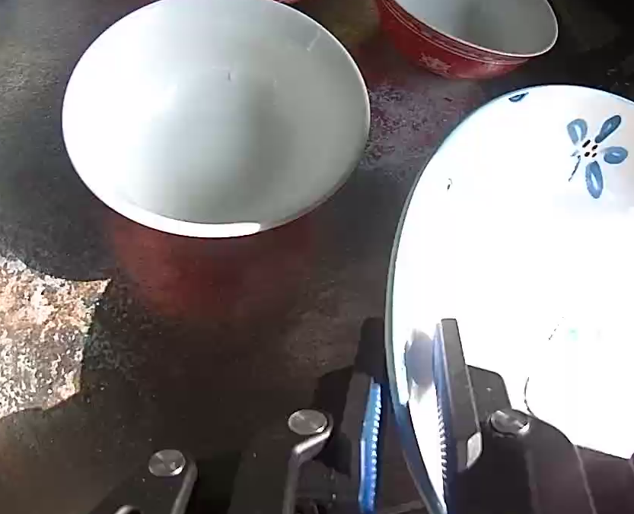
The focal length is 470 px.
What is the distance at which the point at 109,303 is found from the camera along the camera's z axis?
16.2cm

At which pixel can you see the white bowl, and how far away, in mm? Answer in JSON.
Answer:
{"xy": [215, 112], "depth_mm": 182}

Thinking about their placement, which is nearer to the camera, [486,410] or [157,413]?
[486,410]

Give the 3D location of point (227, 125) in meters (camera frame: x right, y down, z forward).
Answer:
(-0.038, -0.052, 0.184)

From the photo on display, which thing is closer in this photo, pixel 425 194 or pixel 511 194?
pixel 425 194

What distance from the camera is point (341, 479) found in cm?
7.4

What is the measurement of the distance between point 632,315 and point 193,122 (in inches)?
7.45

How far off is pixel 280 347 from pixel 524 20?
207 mm

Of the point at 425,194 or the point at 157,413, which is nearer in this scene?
the point at 425,194

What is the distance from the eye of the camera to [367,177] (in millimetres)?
201

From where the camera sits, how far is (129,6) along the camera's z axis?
0.214 m

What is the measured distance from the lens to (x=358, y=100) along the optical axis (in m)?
0.156

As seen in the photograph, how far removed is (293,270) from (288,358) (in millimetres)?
34

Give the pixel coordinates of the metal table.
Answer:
(1, 104)

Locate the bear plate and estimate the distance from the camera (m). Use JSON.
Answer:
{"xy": [587, 241], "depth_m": 0.153}

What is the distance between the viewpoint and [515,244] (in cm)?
14.6

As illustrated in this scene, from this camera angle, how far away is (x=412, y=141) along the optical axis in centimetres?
21.3

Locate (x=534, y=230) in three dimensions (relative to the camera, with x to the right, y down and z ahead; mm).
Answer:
(75, -8, 149)

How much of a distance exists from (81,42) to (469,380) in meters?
0.230

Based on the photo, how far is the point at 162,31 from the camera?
0.158 meters
